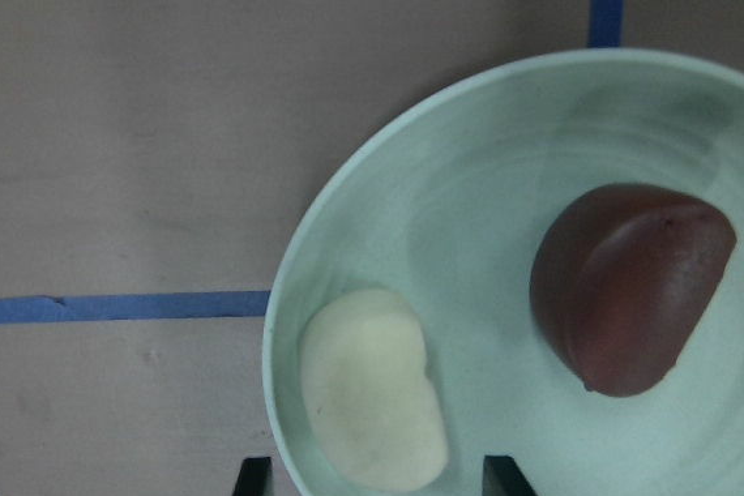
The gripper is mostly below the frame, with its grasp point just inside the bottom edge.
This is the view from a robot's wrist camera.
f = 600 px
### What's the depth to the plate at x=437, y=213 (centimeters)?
The estimated depth of the plate from the camera is 20.1 cm.

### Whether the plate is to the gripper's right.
yes

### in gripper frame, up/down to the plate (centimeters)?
The up/down offset of the plate from the tool axis, in the tool frame, is 7.3 cm up.

